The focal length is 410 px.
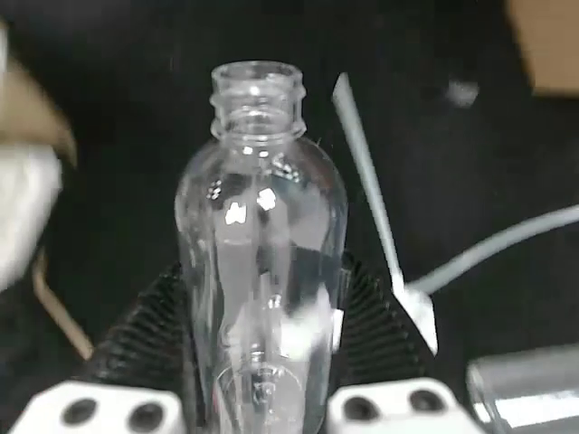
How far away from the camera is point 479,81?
16.4 centimetres

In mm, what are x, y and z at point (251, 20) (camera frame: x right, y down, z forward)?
(-12, -74, 159)

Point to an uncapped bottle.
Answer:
(262, 181)

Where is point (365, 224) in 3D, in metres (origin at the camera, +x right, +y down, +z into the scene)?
(0.036, 0.006, 0.179)

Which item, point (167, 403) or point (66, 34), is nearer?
point (167, 403)

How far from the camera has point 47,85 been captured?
0.545 ft

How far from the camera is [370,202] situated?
0.176 m

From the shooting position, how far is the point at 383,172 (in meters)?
0.173

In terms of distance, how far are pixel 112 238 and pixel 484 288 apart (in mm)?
168

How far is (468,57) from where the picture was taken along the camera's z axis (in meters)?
0.162

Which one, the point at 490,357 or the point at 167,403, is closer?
the point at 167,403

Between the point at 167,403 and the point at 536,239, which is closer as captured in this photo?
the point at 167,403

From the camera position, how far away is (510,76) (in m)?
0.164

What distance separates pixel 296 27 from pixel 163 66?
55 millimetres

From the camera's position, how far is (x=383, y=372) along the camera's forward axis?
0.087 m

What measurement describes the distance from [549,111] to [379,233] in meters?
0.084

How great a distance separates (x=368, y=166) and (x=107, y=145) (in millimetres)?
110

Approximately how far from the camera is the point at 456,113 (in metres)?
0.167
